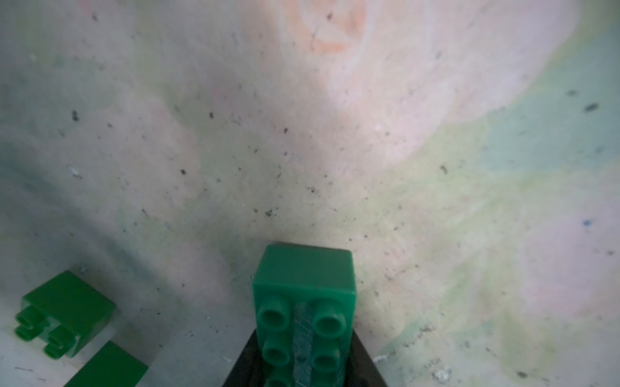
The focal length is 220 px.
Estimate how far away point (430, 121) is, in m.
0.056
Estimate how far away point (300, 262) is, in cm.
7.2
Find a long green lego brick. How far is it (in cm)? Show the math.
Location: (304, 278)
Endpoints: (256, 315), (353, 315)
Apparent size = 353 - 256 = 97 px
True size: about 3.0 cm
Depth = focal length * true size / apparent size = 220 * 3.0 / 97 = 6.8 cm
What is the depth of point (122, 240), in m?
0.096
